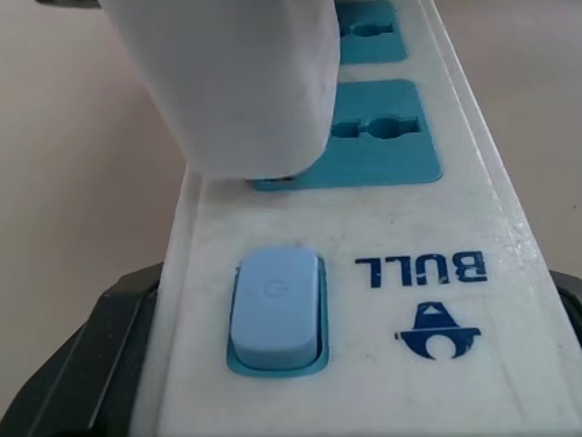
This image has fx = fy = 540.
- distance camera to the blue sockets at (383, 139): 0.092 m
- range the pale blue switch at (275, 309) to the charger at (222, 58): 0.030 m
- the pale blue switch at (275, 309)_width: 0.011 m
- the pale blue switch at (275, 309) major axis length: 0.017 m
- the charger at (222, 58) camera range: 0.061 m
